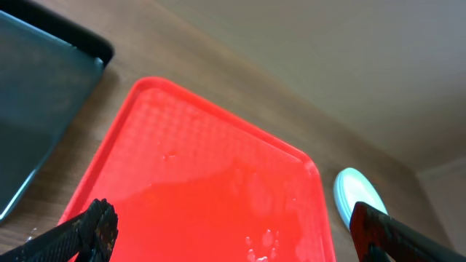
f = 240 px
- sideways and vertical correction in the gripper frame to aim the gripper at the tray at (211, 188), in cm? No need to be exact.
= 3 left, 16 down
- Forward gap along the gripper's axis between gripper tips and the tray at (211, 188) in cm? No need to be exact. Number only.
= 21
